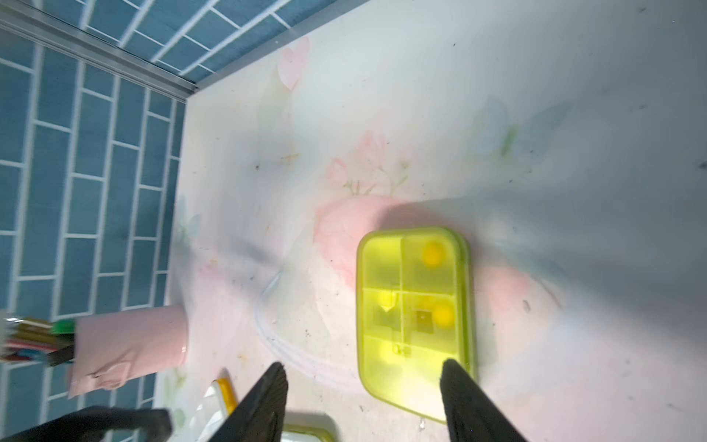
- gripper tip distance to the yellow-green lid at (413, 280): 6.3 centimeters
